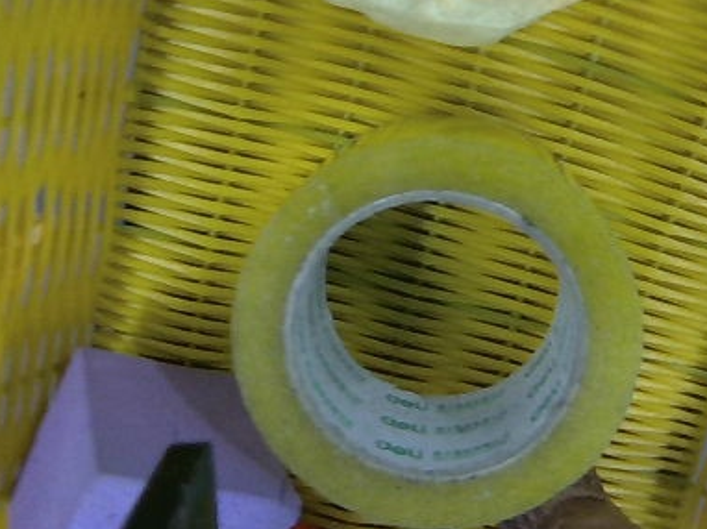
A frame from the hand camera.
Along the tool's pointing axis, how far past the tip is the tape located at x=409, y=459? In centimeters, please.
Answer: Approx. 7.7 centimeters.
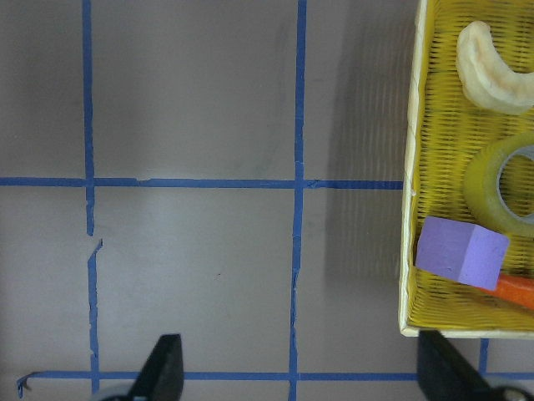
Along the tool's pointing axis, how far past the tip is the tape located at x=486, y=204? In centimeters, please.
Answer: Approx. 24.8 centimeters.
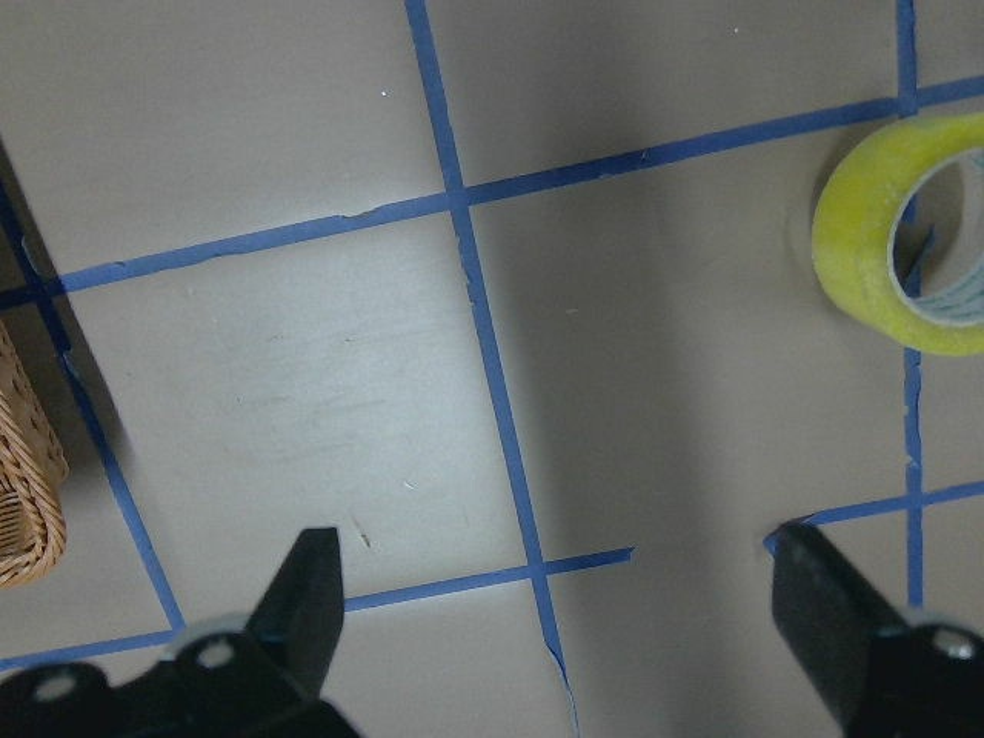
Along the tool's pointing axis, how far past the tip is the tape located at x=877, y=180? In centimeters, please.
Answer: Approx. 20.7 centimeters.
